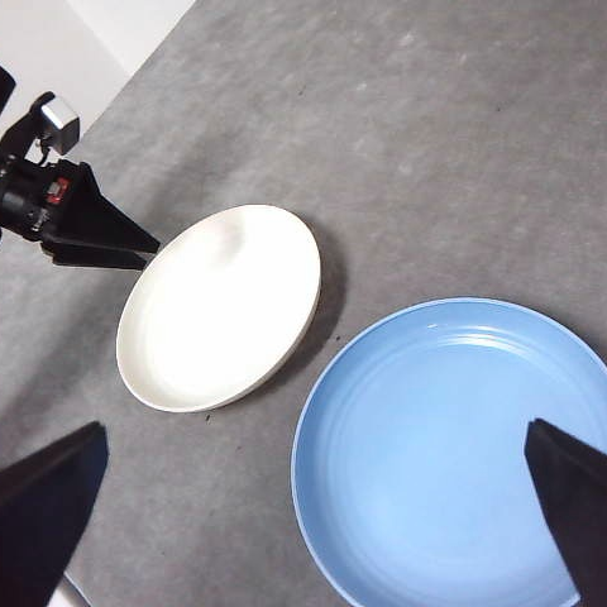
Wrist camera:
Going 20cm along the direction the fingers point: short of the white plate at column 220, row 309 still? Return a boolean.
True
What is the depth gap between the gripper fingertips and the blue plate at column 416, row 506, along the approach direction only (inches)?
Approx. 6.6in
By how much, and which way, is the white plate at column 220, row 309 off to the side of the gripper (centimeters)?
8.4cm left
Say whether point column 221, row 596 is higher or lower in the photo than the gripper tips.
Lower
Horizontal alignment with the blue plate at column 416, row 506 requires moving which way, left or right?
Right
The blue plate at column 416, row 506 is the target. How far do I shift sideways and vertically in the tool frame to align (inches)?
2.3in right and 6.5in down
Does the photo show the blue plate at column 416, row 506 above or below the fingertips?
Below
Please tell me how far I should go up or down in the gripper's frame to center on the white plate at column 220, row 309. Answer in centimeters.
11.4cm down
